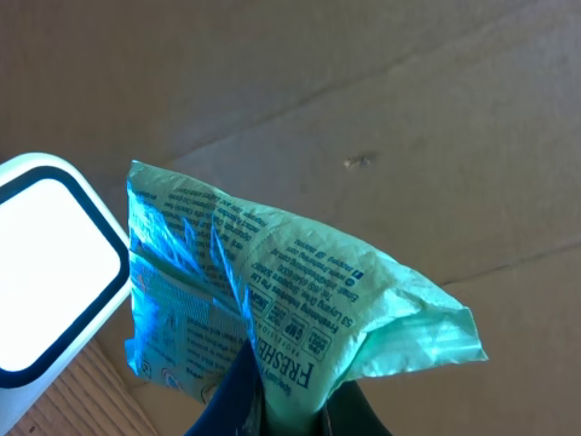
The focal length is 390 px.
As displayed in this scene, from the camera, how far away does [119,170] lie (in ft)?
0.828

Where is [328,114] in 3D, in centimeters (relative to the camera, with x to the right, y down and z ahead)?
(2.2, -5.9, 22.5)

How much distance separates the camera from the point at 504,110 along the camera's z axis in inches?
8.33

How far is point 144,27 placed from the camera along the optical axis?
0.740ft

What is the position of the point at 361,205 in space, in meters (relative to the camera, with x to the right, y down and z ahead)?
(0.043, -0.008, 0.238)

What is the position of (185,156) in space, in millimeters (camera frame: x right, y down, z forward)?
(-65, -38, 245)

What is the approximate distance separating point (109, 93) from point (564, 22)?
10.05 inches

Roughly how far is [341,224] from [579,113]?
5.61 inches

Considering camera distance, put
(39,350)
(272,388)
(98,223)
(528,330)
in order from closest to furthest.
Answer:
1. (272,388)
2. (39,350)
3. (98,223)
4. (528,330)

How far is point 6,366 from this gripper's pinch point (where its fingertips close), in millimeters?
131

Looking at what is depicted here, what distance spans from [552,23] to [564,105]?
0.140 ft

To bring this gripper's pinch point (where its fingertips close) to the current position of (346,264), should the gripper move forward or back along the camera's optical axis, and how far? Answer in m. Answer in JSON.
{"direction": "back", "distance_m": 0.018}

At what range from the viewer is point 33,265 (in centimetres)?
17.0

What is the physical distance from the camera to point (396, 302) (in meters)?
0.073

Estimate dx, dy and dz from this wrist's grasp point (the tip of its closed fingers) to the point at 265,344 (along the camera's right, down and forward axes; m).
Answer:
(-0.006, -0.011, -0.021)

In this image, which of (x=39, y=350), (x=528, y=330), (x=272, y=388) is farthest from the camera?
(x=528, y=330)

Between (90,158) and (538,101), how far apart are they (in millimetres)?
267

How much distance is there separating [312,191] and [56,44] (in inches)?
7.03

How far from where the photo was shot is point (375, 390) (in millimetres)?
276

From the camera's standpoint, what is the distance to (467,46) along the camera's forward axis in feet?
0.672

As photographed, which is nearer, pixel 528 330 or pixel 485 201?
pixel 485 201

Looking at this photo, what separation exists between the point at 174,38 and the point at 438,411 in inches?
11.74

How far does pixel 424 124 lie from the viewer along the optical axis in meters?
0.219

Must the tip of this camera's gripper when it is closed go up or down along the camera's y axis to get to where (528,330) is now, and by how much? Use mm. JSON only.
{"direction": "down", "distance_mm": 37}

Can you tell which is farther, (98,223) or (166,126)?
(166,126)

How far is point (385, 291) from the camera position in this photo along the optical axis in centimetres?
7.3
